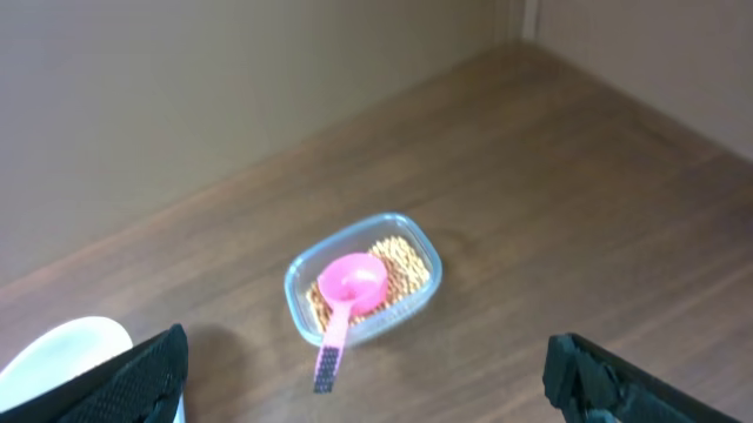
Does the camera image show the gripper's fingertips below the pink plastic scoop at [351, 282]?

Yes.

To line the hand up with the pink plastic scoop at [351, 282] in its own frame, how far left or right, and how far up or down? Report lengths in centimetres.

Left by 2.6 cm, then down by 18.4 cm.

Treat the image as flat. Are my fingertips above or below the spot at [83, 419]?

Above.

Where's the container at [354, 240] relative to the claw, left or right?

Left.

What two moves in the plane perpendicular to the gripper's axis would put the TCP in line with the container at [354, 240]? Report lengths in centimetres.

Left by 2.3 cm, then down by 14.1 cm.

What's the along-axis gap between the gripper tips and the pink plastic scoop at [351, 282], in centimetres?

29.0 cm.

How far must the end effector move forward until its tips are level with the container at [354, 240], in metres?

0.312 m.

